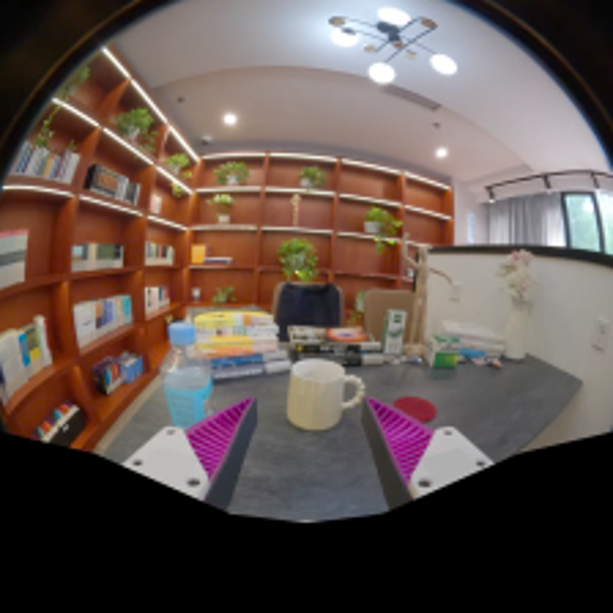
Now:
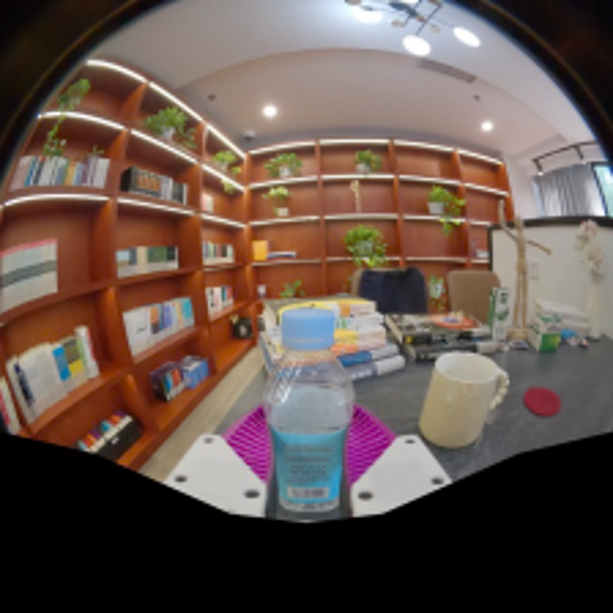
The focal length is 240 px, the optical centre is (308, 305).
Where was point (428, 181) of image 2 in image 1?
[368, 201]
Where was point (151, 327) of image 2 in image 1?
[96, 321]
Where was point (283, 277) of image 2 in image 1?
[216, 282]
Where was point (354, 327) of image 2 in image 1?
[252, 334]
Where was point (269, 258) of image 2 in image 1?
[205, 263]
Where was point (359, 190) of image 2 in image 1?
[299, 204]
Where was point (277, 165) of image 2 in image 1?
[226, 173]
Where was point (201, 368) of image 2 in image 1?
[136, 364]
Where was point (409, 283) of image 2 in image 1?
[325, 298]
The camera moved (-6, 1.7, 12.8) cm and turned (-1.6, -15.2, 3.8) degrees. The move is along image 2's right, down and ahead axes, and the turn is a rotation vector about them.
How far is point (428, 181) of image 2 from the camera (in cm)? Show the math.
Match in image 1: (368, 201)
Lens distortion: too large to triangulate
Estimated depth ≈ 209.5 cm
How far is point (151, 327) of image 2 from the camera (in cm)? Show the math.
Match in image 1: (96, 321)
Lens distortion: too large to triangulate
Estimated depth ≈ 129.2 cm
